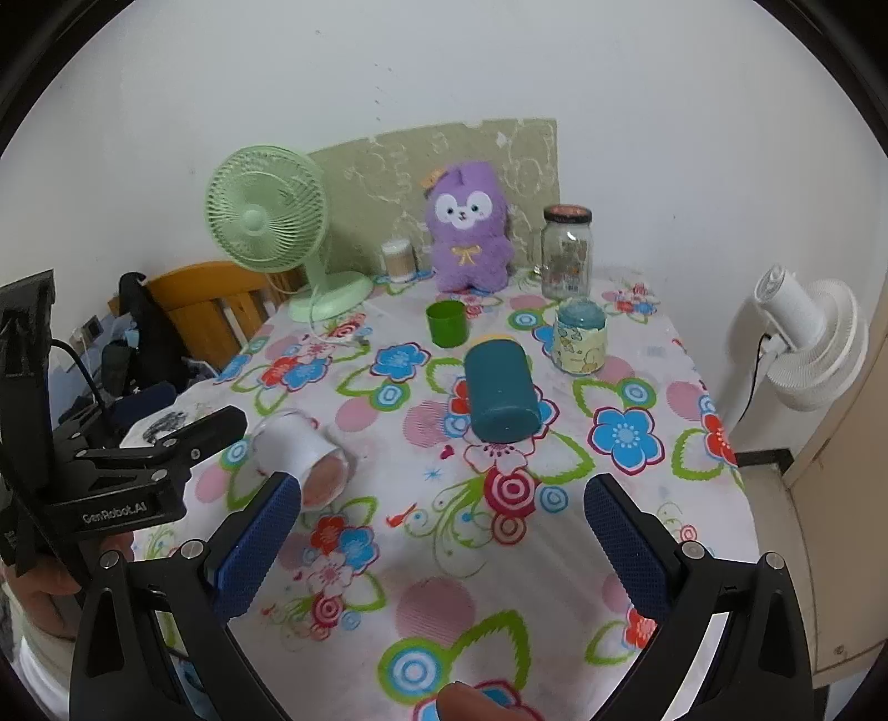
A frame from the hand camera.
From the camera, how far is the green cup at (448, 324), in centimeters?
Approx. 42.7 centimeters

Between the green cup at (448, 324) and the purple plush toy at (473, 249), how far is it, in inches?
Approx. 6.6 inches

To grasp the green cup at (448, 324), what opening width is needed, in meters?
Approx. 0.050 meters

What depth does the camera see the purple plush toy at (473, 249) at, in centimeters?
Approx. 51.4 centimeters

